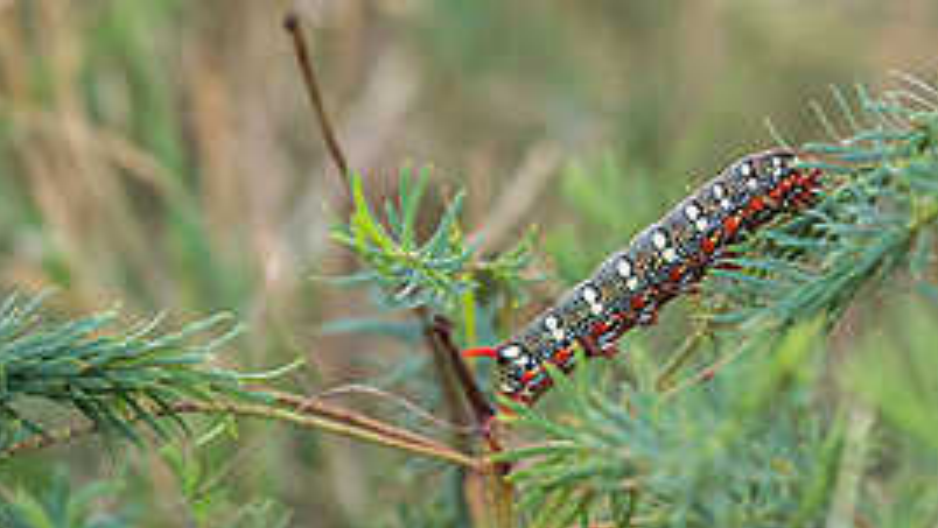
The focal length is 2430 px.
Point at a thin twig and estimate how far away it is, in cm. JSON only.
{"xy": [313, 92], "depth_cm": 33.6}
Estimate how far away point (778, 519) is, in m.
0.309
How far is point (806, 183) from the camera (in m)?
0.329
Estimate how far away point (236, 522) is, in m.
0.368
